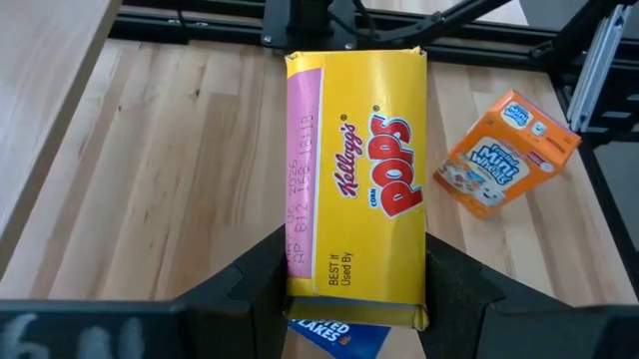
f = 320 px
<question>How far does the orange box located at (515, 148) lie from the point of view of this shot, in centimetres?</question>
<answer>27.7cm, roughly.</answer>
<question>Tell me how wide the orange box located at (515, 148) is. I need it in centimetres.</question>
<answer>Close to 7.5cm.</answer>
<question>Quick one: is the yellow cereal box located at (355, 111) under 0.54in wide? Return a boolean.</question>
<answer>false</answer>
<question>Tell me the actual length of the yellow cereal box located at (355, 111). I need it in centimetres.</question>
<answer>6.9cm.</answer>
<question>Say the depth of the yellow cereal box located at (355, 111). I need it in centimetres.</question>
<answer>8.0cm or so.</answer>
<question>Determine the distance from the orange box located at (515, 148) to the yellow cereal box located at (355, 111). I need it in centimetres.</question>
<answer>Looks like 25.3cm.</answer>
